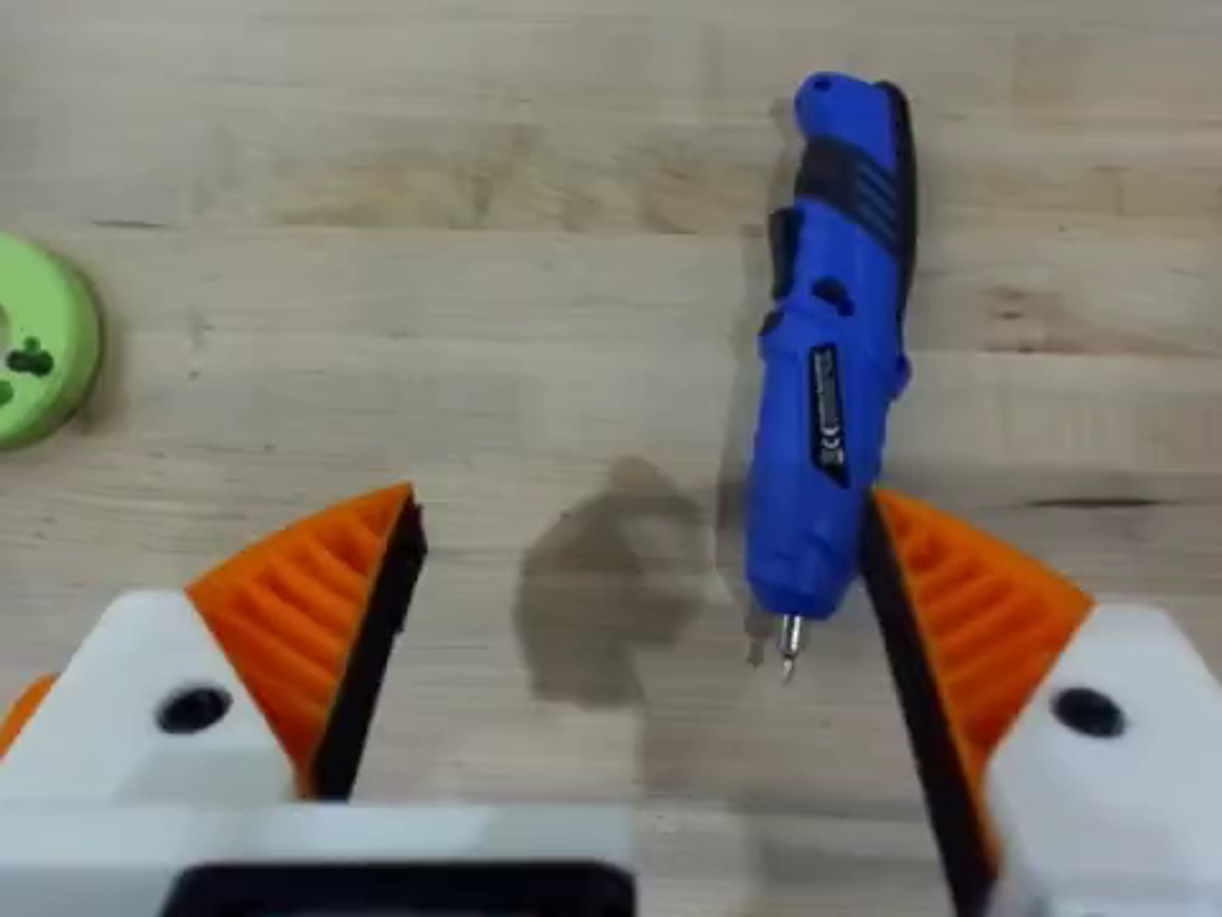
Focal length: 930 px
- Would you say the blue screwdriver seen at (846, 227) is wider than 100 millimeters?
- no
